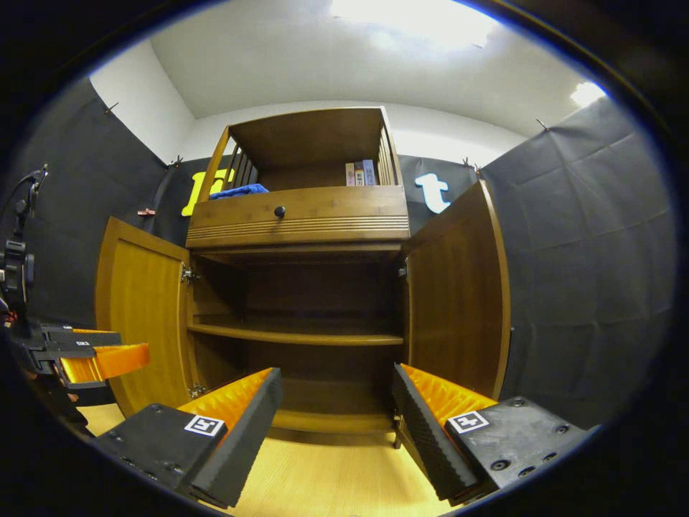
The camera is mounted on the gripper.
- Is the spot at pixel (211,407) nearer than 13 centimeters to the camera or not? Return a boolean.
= true
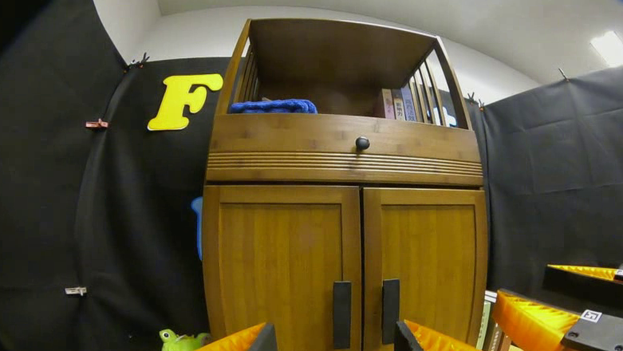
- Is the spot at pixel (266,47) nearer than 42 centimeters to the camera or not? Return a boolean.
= false
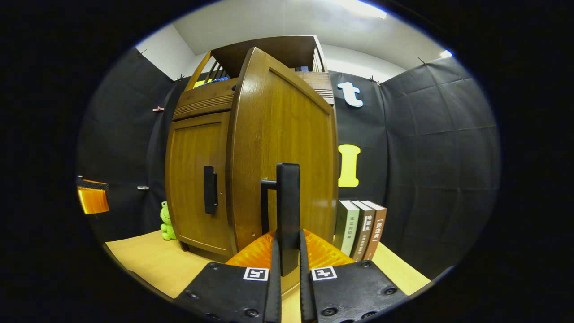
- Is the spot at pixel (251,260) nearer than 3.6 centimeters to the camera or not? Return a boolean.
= false
